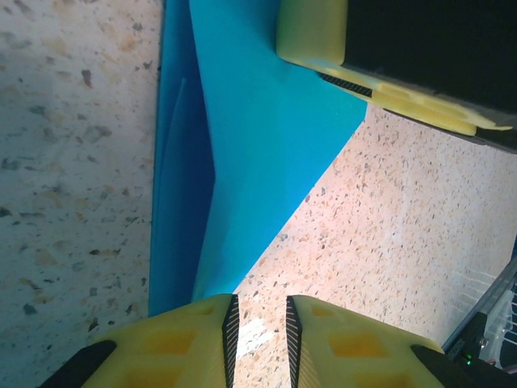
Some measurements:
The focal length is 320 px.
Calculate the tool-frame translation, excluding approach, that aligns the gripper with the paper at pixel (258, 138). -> left: 0.1 inches; up: 1.7 inches
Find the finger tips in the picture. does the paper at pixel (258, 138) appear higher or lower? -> higher
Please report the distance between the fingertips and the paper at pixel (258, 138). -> roughly 2.1 inches
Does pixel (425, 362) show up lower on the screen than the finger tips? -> yes
